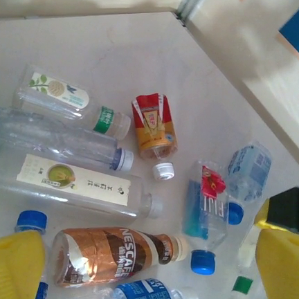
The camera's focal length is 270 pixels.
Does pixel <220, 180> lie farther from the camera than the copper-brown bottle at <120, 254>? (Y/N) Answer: Y
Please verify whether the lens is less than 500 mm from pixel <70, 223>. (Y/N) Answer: Y
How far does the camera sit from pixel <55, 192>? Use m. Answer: 0.292
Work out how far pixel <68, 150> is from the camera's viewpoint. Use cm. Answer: 32.9
